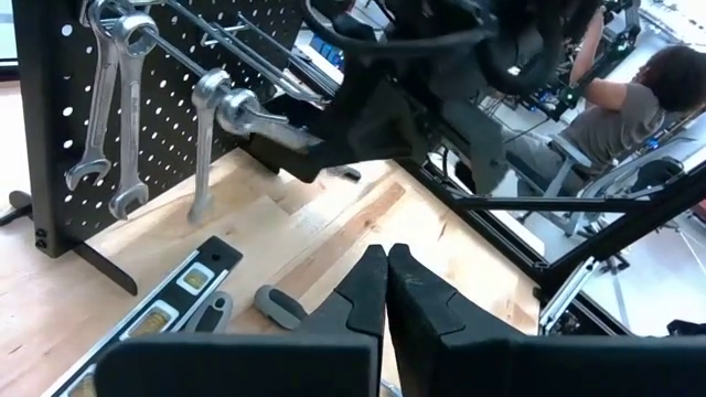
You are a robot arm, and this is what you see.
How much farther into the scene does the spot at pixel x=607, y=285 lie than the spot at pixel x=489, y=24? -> 253.6 cm
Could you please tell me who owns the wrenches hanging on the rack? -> The photo can't show that.
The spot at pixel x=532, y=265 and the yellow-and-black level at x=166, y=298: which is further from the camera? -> The spot at pixel x=532, y=265
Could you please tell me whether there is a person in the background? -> Yes, there is.
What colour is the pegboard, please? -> Black.
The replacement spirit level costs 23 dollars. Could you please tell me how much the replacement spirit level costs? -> 23 dollars.
